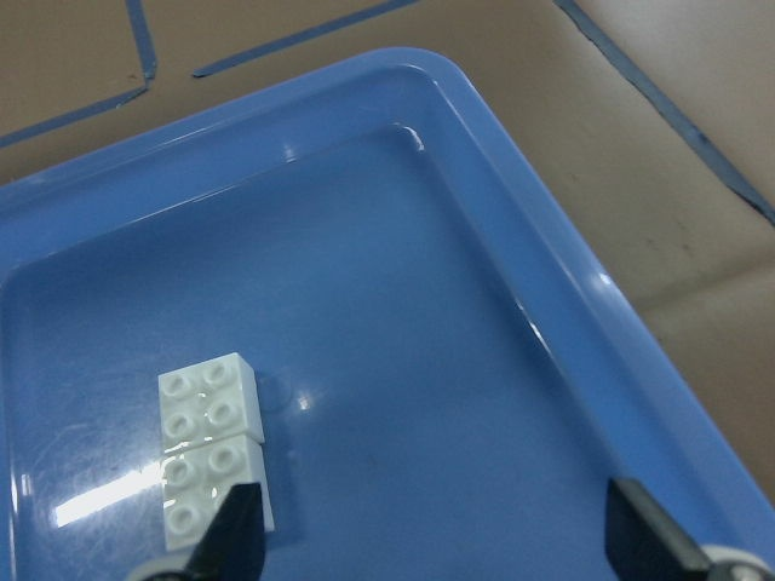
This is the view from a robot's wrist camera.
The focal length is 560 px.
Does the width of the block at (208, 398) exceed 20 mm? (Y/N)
Y

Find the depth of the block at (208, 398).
The depth is 8.8 in.

